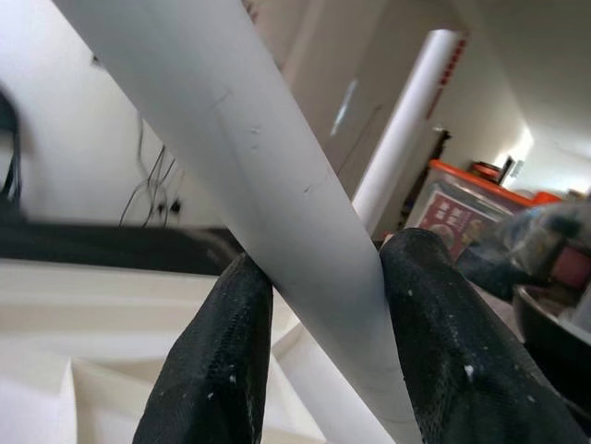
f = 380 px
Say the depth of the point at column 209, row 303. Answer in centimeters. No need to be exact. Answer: Around 7 centimetres.
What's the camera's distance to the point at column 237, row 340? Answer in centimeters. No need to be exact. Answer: Its depth is about 6 centimetres.
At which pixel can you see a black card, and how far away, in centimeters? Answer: I can't see the black card here.
